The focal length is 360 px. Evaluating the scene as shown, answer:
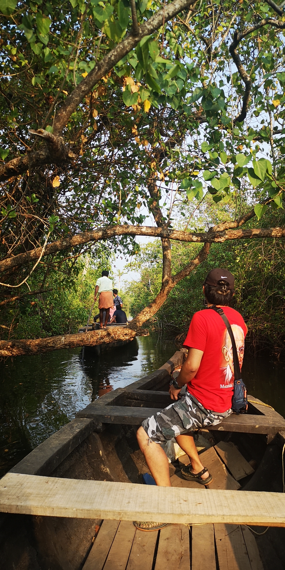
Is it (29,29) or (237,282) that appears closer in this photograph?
(29,29)

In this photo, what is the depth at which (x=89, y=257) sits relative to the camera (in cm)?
818

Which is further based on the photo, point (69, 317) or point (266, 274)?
point (69, 317)

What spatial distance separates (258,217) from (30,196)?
11.5 ft

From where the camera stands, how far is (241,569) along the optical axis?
2.01m

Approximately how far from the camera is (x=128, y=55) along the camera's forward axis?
2354 millimetres

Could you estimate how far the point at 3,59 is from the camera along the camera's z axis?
179 inches

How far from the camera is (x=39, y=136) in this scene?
94.9 inches

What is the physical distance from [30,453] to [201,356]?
1159mm

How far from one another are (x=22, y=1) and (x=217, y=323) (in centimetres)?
278

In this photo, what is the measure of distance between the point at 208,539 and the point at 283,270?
6755 millimetres

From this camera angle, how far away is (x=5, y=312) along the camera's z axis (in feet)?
22.5

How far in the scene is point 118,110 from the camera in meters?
4.80

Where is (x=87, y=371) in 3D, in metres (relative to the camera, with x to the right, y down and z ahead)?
(-1.54, 2.42, 10.23)

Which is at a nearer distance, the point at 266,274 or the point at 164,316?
the point at 266,274

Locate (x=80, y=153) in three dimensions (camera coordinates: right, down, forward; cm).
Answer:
(-77, -162, 450)

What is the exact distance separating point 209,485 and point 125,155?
4700 mm

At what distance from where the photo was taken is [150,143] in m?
5.74

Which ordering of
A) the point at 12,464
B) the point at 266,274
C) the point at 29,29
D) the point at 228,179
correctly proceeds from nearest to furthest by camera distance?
the point at 29,29
the point at 228,179
the point at 12,464
the point at 266,274

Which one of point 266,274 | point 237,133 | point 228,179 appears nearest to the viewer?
point 228,179

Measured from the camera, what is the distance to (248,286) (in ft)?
33.6

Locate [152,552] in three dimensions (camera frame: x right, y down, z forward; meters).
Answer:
(0.06, 1.54, 2.11)

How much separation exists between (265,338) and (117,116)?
769 cm
